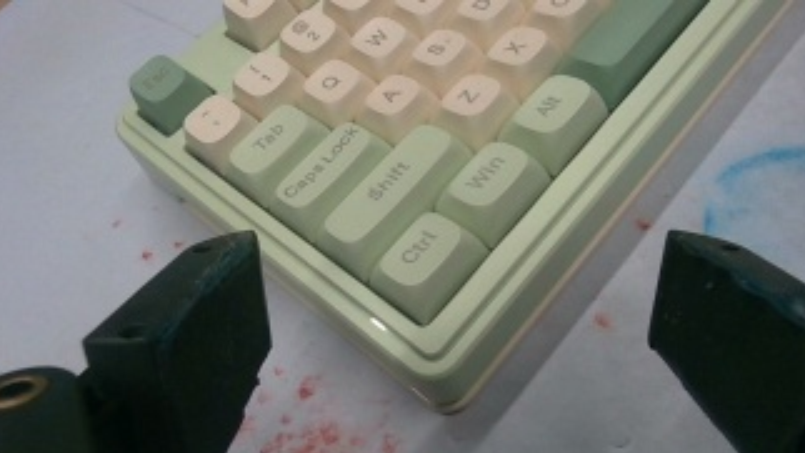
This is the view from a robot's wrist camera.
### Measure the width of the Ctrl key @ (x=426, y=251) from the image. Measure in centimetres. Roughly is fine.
Probably around 2 cm.

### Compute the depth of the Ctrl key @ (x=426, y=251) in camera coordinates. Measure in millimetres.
Depth: 117 mm.

